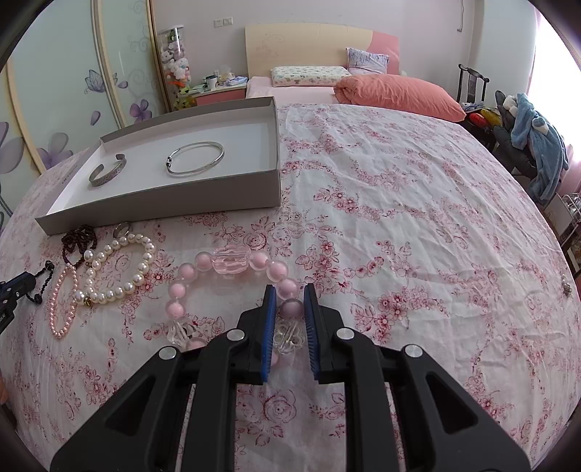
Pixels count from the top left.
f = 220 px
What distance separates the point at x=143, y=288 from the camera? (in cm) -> 13 cm or so.
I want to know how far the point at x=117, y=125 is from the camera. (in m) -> Maybe 1.10 m.
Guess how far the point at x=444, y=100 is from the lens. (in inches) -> 33 in from the camera.
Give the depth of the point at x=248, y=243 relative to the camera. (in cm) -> Its depth is about 16 cm.
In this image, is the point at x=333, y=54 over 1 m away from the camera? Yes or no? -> yes
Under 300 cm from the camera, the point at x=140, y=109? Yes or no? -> yes
